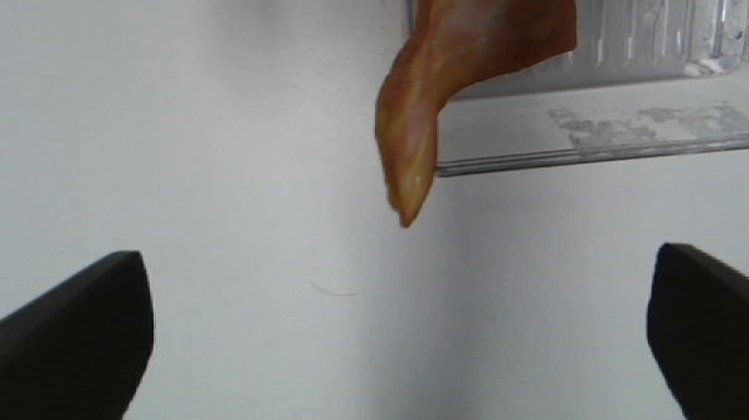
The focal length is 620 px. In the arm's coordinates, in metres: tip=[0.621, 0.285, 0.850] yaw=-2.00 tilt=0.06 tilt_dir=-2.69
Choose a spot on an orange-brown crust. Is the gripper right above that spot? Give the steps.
Orange-brown crust: pixel (496, 14)
Where the gripper would land: (391, 190)
Error right in the image ≈ 0.040 m
Error up in the image ≈ 0.028 m
Image right, in the arm's axes = (cos(yaw), sin(yaw)) = (cos(-2.00), sin(-2.00)) = (-0.416, -0.909)
Image up, in the arm's axes = (-sin(yaw), cos(yaw)) = (0.909, -0.416)
Move = error right · image right + error up · image up = 0.040 · (-0.416, -0.909) + 0.028 · (0.909, -0.416) = (0.009, -0.048) m
Goal = tip + move = (0.621, 0.285) + (0.009, -0.048) = (0.630, 0.237) m
Distance to move = √(0.009² + (-0.048)²) = 0.049 m
Lined up (within 0.02 m)? 0.049 ≥ 0.02, so no
